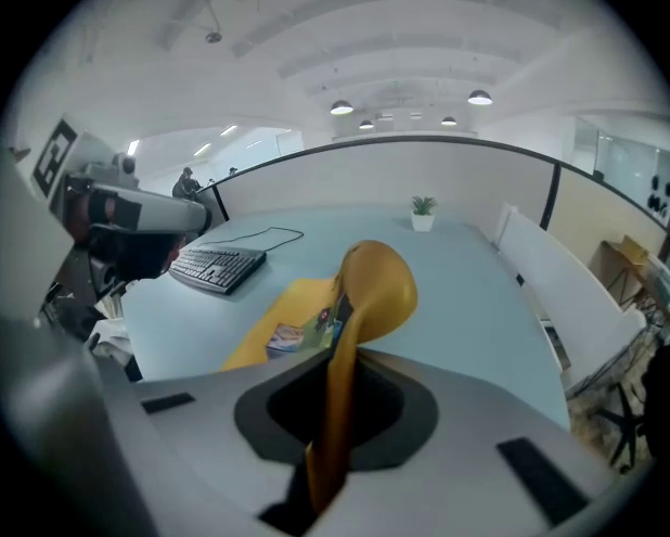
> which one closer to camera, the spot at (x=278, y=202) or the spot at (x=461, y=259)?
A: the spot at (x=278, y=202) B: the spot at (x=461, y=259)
B: the spot at (x=461, y=259)
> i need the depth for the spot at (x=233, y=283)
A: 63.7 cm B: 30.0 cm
B: 30.0 cm
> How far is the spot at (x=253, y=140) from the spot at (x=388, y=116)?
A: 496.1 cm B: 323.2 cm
A: 496.1 cm
